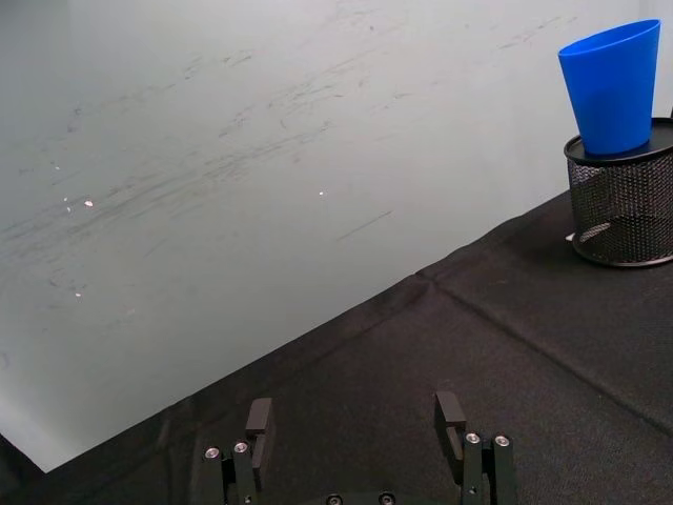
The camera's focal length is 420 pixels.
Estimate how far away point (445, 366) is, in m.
0.314
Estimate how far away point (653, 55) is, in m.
0.287
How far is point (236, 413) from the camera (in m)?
0.356
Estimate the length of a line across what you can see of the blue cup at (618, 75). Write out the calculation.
True span ≈ 9.0 cm
Edges: (606, 31), (638, 145)
Span in pixels = √((638 - 606)² + (145 - 31)²) = 118 px
